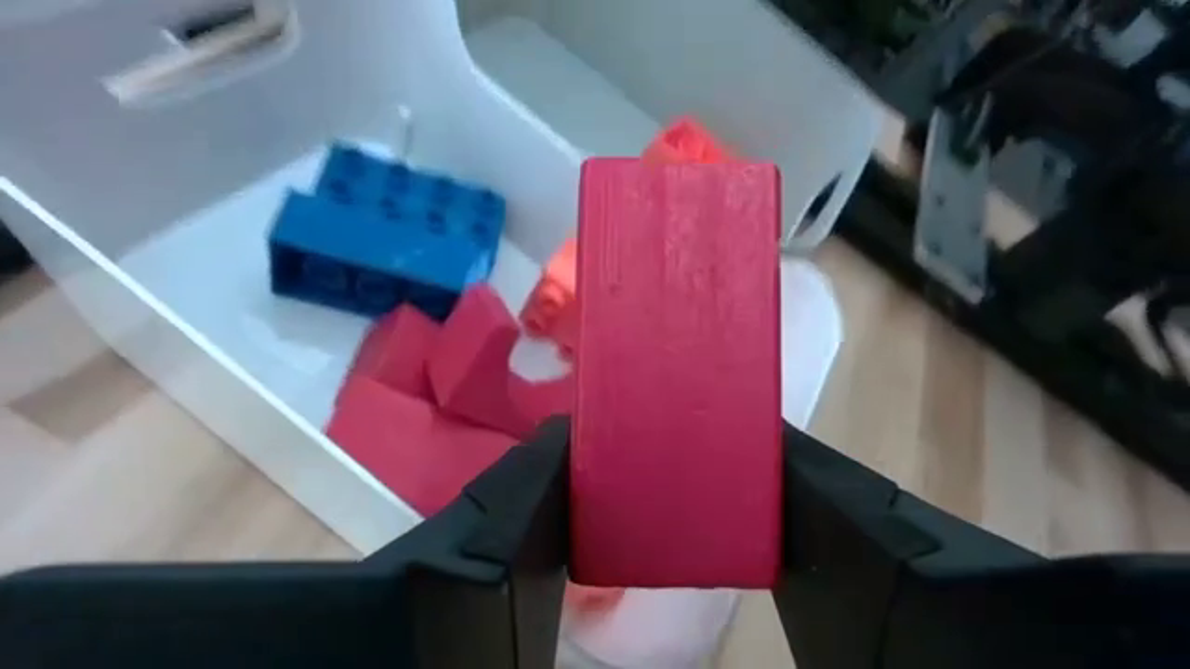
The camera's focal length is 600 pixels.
Operator: Give me the width of the red block, please. [millimeters] Roughly is fine.
Robot: 28 mm
Operator: Roughly how long would you say the red block is, in millimeters? Roughly is fine.
Robot: 57 mm
